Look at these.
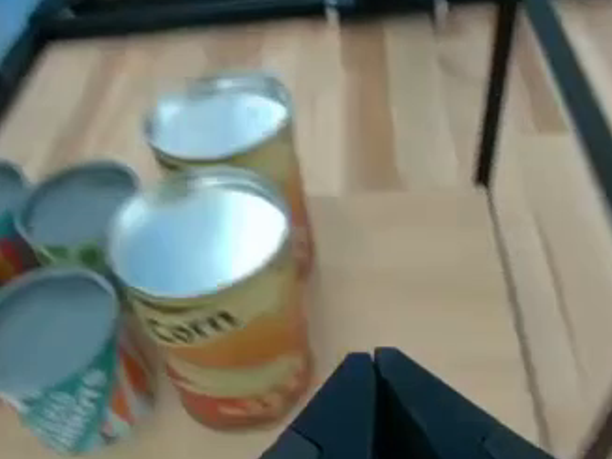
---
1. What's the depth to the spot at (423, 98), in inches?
20.3 inches, roughly.
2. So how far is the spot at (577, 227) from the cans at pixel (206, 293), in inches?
The distance is about 11.4 inches.
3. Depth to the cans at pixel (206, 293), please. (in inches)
It's roughly 8.0 inches from the lens.
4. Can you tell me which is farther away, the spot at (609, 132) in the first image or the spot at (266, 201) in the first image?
The spot at (266, 201) in the first image is more distant.
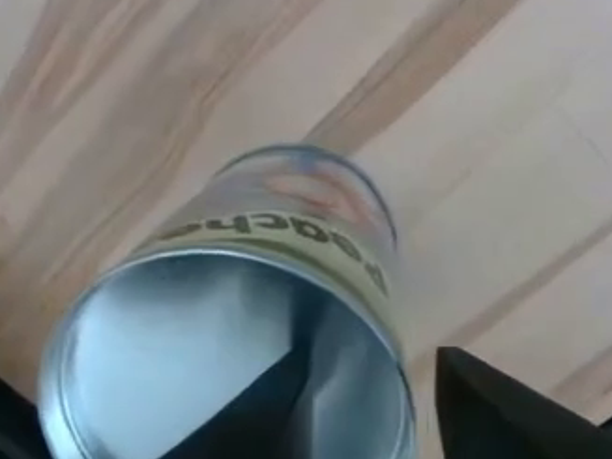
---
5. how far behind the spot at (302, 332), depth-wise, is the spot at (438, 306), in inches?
It's 4.0 inches farther away.
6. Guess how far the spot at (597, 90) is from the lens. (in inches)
7.1 inches, roughly.
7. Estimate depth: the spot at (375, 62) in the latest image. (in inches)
About 7.2 inches from the camera.
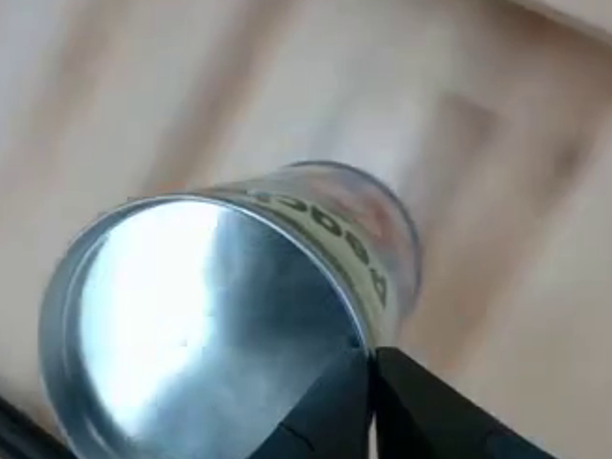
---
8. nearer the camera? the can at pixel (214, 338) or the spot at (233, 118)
The can at pixel (214, 338), I think.
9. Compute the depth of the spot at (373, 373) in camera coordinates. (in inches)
Around 3.8 inches.
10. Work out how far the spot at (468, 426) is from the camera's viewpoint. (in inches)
That's 2.9 inches.
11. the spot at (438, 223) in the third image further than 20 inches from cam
nope
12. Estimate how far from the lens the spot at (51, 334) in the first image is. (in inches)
10.0 inches from the camera.
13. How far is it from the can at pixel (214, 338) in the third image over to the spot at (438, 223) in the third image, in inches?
Roughly 8.7 inches.
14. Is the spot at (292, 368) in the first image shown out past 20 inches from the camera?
nope
